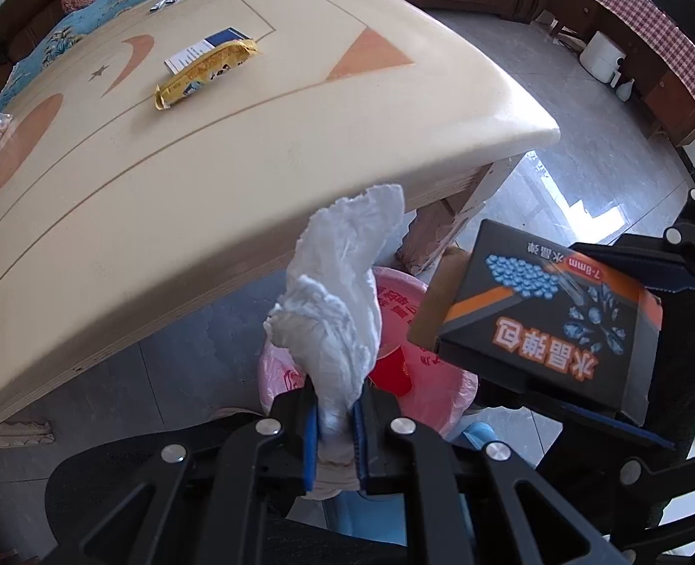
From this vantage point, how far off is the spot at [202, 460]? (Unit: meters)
Around 0.063 meters
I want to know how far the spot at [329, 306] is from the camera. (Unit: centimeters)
Around 9.7 centimeters
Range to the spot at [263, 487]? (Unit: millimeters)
Around 59 millimeters
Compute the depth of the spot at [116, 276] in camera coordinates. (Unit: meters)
Around 0.175 meters
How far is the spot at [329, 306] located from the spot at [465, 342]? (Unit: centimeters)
Around 4.8 centimeters
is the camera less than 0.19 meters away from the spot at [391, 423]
Yes
